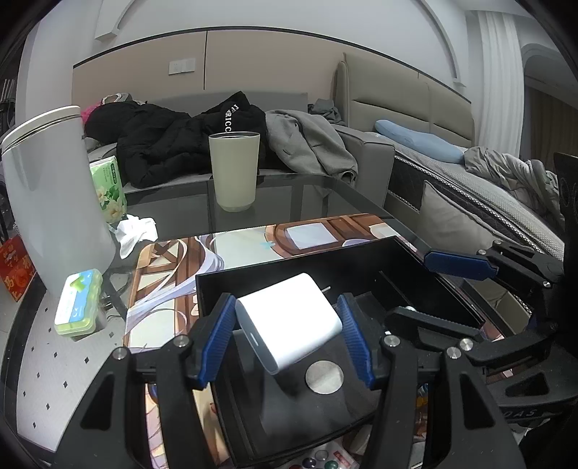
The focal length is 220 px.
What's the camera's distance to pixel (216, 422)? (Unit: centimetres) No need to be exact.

I'd say 11 cm.

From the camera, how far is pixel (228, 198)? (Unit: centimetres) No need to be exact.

Approximately 36 cm.

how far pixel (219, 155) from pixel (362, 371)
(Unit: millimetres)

Roughly 331 mm in a straight line.

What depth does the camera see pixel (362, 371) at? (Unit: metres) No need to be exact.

Roughly 0.07 m.

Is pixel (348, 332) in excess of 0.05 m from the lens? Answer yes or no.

Yes

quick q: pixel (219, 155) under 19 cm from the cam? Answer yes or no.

No

